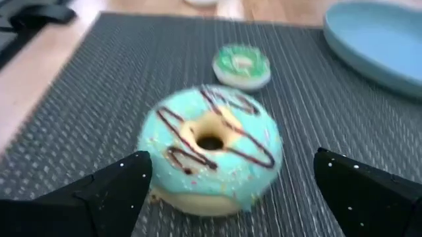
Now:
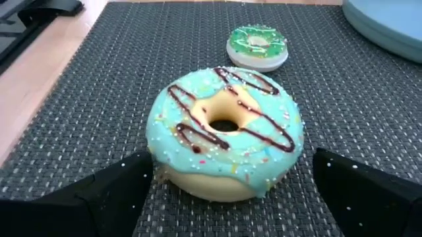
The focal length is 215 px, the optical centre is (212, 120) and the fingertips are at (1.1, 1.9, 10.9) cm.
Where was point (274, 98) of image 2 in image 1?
[256, 118]
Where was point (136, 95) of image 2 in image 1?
[125, 108]
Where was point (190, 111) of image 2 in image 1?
[179, 133]
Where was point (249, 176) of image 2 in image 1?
[236, 193]
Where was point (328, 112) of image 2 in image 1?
[303, 131]
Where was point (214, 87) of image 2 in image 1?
[200, 109]
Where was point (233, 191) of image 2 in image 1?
[222, 207]
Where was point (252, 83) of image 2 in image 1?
[236, 103]
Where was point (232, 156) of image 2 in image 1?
[220, 176]
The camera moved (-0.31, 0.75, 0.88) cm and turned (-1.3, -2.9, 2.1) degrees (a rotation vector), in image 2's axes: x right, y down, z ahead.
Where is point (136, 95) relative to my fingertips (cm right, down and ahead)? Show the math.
Match in image 1: (125, 108)
Lens distortion: small
With the camera's turn undone = (125, 108) rotated by (1.3, 2.9, -2.1) degrees = (137, 106)
Parallax in y = 106 - 95 = 11 px
Pixels from centre = 106 - 120 = -14 px
Depth = (focal length × move down - pixels from centre × move ahead) / parallax = (215 × 0.75 - (-14) × 0.88) / 11 = (161.25 - (-12.32)) / 11 = 173.57 / 11 = 15.8 cm
Right of the camera = (x - centre x) × depth / focal length = (136 - 212) × 15.8 / 215 = -5.6 cm
Down from the camera = (y - centre y) × depth / focal length = (95 - 120) × 15.8 / 215 = -1.8 cm
Offset = (right, down, depth) - fingertips = (-5.6, -1.8, 15.8) - (1.1, 1.9, 10.9) = (-6.7, -3.7, 4.9) cm
Between the fingers? no
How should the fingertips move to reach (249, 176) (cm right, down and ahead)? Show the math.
Match in image 1: (236, 193)
Lens distortion: small
With the camera's turn undone = (236, 193) rotated by (1.3, 2.9, -2.1) degrees = (249, 187)
Parallax in y = 187 - 176 = 11 px
Pixels from centre = 187 - 120 = 67 px
Depth = (focal length × move down - pixels from centre × move ahead) / parallax = (215 × 0.75 - 67 × 0.88) / 11 = (161.25 - 58.96) / 11 = 102.29 / 11 = 9.3 cm
Right of the camera = (x - centre x) × depth / focal length = (249 - 212) × 9.3 / 215 = 1.6 cm
Down from the camera = (y - centre y) × depth / focal length = (176 - 120) × 9.3 / 215 = 2.4 cm
Offset = (right, down, depth) - fingertips = (1.6, 2.4, 9.3) - (1.1, 1.9, 10.9) = (0.5, 0.5, -1.6) cm
Between the fingers? yes
